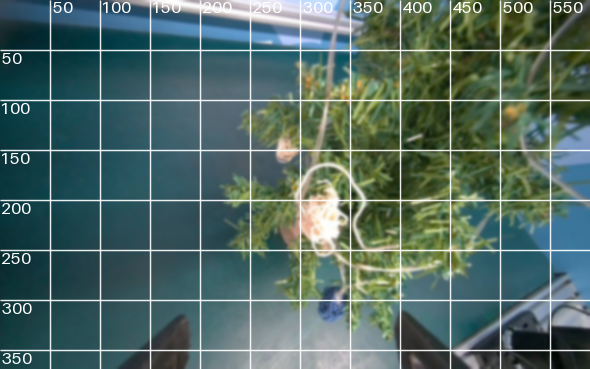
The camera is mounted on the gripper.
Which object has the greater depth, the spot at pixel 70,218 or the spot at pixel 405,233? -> The spot at pixel 70,218
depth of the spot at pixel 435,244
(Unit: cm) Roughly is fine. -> 13 cm
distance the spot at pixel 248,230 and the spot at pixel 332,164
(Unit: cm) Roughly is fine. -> 11 cm
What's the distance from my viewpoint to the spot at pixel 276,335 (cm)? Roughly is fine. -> 29 cm
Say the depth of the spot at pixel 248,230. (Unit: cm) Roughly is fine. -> 21 cm
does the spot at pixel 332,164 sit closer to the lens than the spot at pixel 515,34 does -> No
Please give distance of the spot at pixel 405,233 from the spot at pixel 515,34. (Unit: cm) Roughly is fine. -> 10 cm
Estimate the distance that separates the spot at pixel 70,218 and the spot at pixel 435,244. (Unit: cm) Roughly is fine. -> 40 cm
